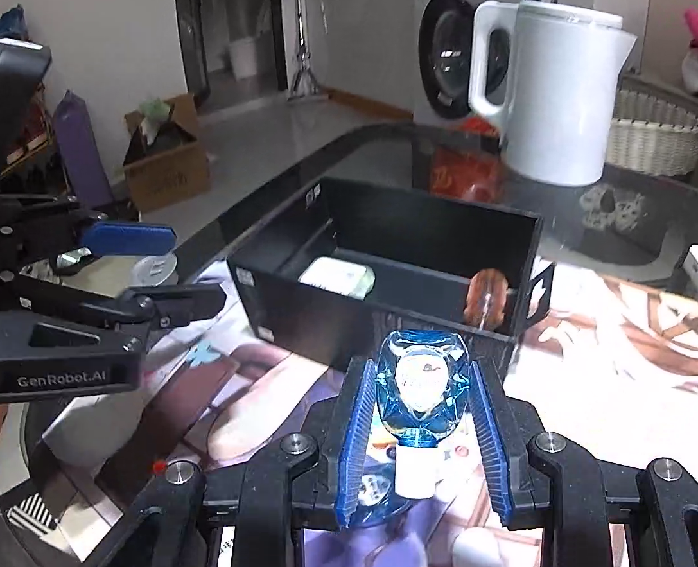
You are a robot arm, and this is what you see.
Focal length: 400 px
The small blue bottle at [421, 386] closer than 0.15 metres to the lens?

yes

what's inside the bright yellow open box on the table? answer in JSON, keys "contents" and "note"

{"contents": ["whitish-green item", "orange-brown translucent item"], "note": "the open box is black, not yellow"}

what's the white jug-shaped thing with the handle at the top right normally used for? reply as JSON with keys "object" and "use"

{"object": "white kettle or pitcher", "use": "holding and pouring water or other drinks"}

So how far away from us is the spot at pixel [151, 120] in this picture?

The depth is 1.295 metres.

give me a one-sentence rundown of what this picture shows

A robot gripper holds a small clear-blue bottle upside down in front of an open black box on a table with a colourful illustrated cover, with a white jug behind and another arm labelled GenRobot.AI on the left.

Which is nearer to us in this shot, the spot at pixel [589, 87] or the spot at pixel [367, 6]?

That would be the spot at pixel [589, 87].

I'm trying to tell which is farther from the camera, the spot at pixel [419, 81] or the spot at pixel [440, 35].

The spot at pixel [419, 81] is further away.

